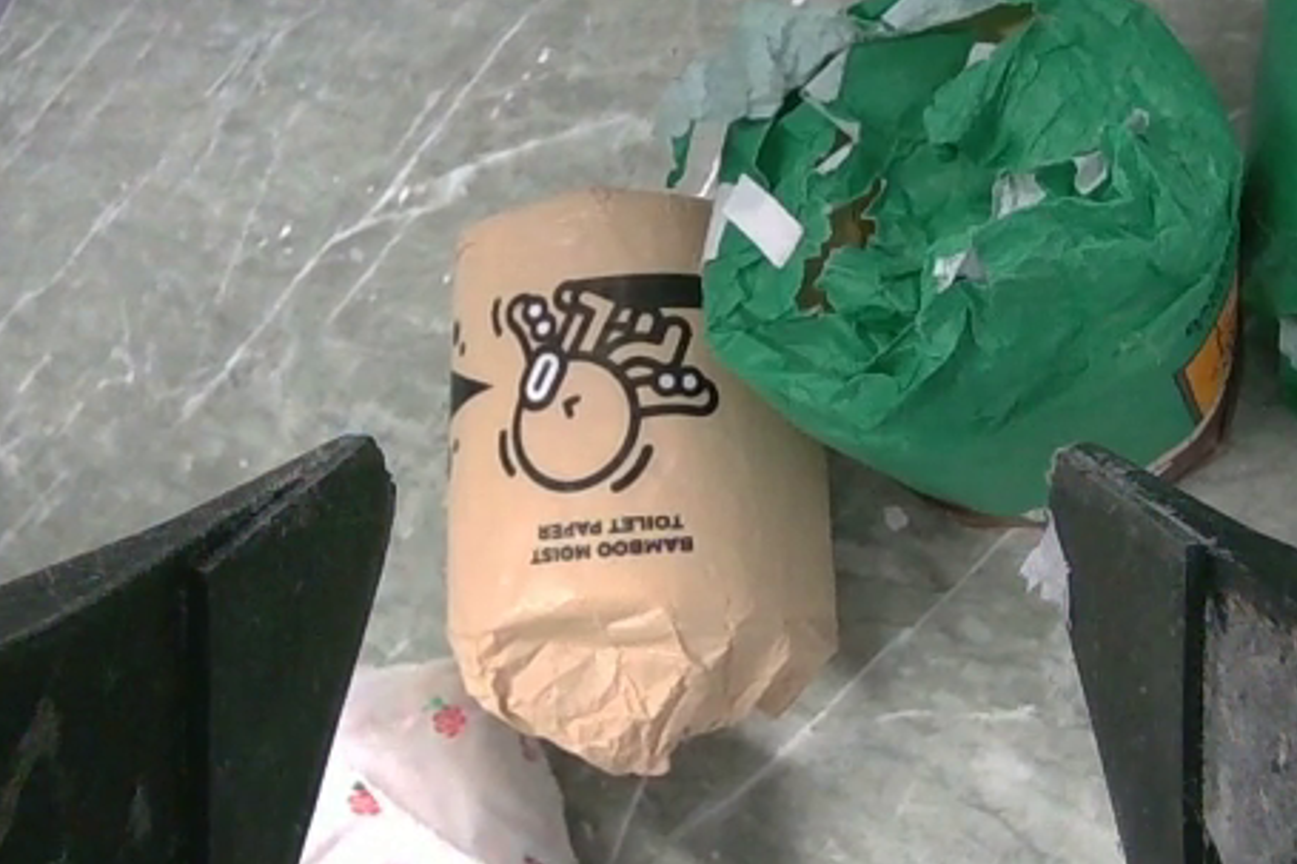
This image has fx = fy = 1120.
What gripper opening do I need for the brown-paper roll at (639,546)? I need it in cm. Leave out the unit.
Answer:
9.9
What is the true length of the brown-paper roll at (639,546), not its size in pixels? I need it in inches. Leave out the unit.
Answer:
5.7
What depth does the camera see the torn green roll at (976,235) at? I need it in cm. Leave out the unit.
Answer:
18.7
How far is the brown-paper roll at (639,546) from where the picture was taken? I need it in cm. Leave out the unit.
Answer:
26.7
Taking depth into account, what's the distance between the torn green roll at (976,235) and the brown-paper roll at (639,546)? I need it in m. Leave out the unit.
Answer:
0.123
